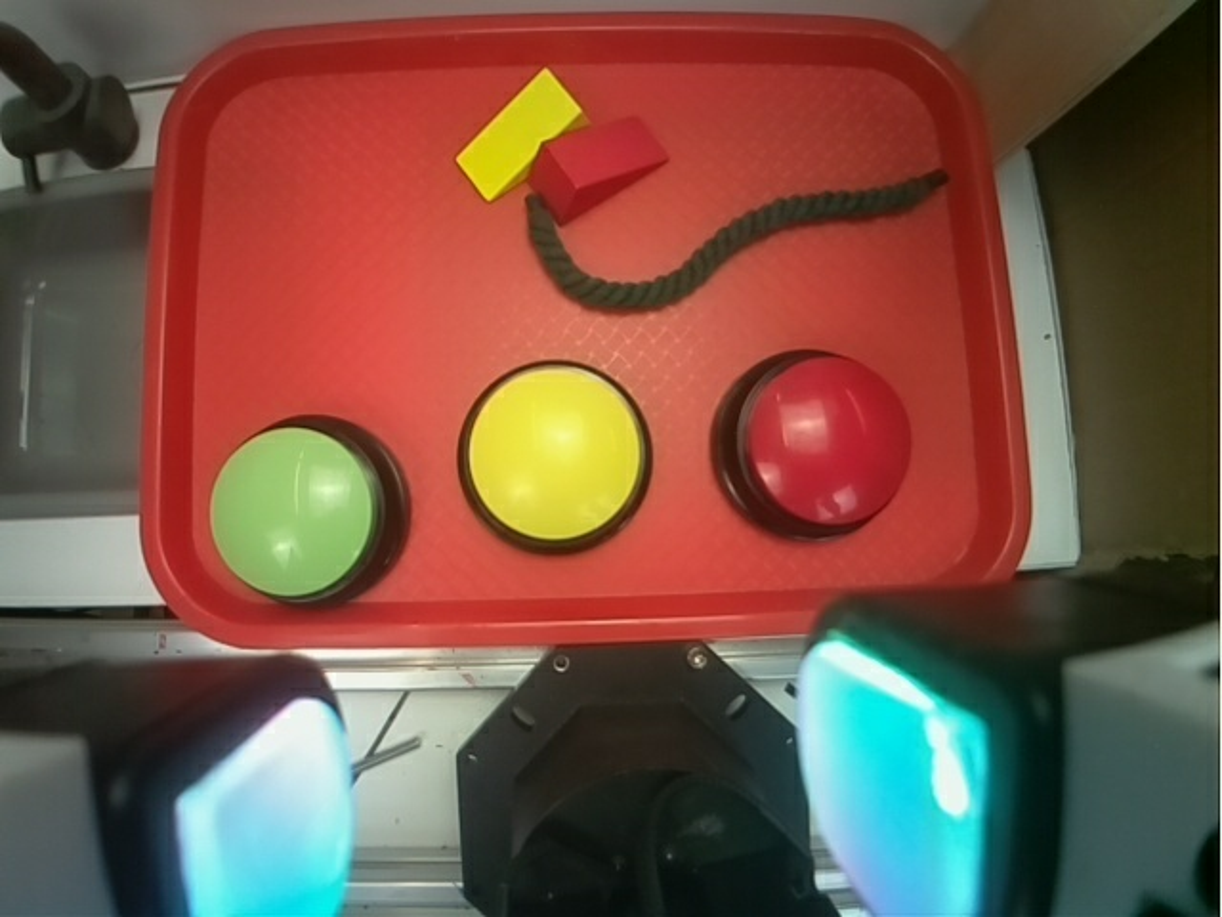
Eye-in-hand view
Find a yellow block and give the pixel. Answer: (516, 134)
what is distance of the red button to the camera Answer: About 26.4 centimetres.
Is there a yellow button in view? Answer: Yes.
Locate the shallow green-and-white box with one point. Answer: I can't answer that: there isn't a shallow green-and-white box in the photo.
What's the distance to the red block from the camera position? Answer: About 29.1 centimetres from the camera.
